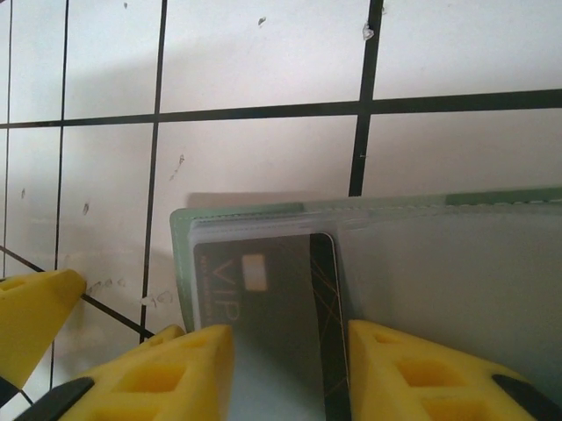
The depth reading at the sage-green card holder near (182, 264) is 0.139 metres.
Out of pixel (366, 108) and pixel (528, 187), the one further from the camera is pixel (366, 108).
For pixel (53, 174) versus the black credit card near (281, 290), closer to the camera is the black credit card near (281, 290).
